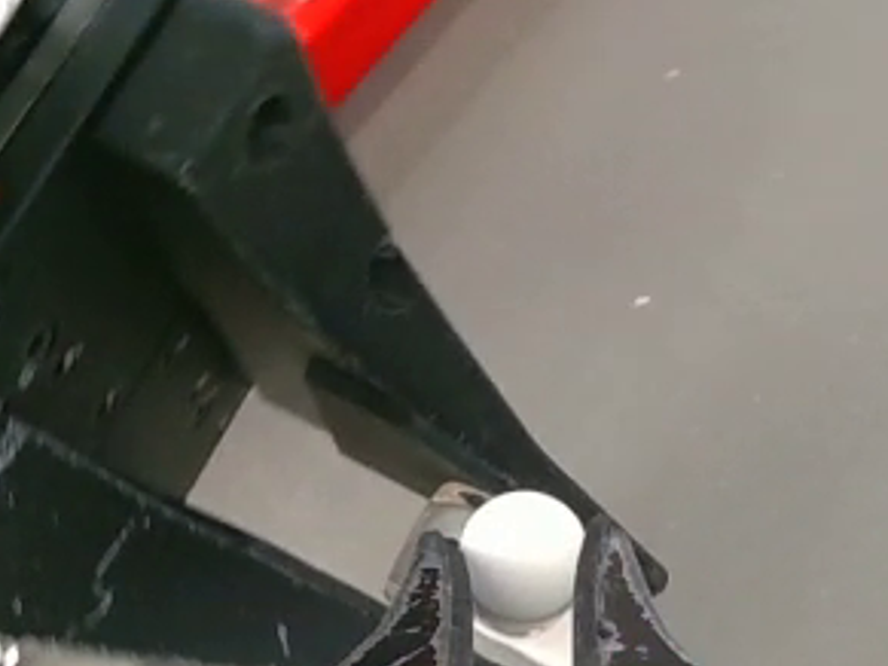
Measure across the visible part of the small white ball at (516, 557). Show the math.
Actual size ≈ 1.2 cm
Edges: (465, 557), (575, 557)
Size in the image = 575 - 465 = 110 px
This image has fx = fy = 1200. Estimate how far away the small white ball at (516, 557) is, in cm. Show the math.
Depth = focal length × actual size / size in the image = 1200 × 1.2 / 110 = 13.1 cm
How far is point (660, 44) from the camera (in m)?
0.534
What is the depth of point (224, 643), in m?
0.146
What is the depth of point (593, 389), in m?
0.494
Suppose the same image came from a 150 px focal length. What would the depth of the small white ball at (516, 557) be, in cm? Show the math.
Depth = focal length × actual size / size in the image = 150 × 1.2 / 110 = 1.6 cm
